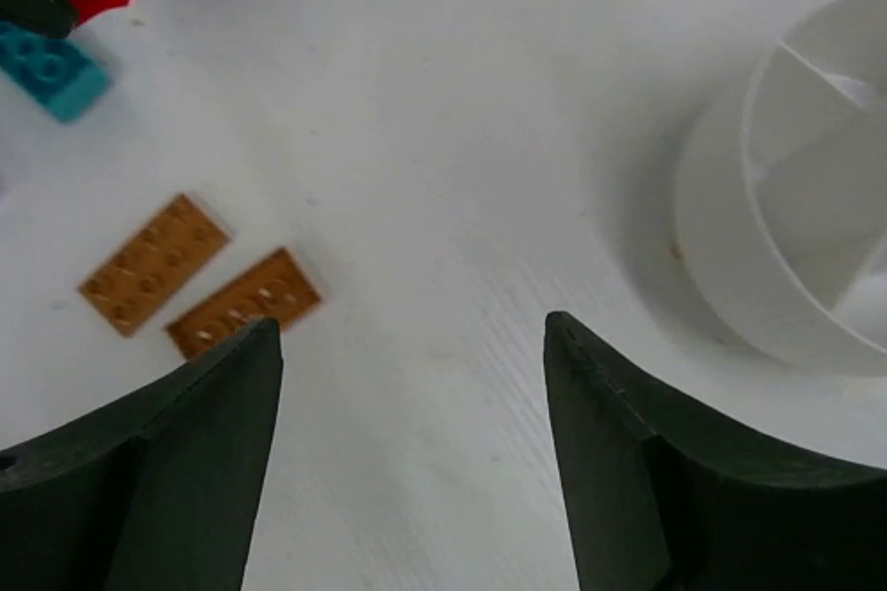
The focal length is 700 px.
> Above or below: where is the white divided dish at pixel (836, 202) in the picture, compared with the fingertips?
above
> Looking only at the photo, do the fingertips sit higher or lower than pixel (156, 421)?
higher
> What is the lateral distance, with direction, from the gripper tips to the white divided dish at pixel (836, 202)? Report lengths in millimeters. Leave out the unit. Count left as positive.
-157
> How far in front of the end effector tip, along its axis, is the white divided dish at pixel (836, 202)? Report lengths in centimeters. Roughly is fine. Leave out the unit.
10
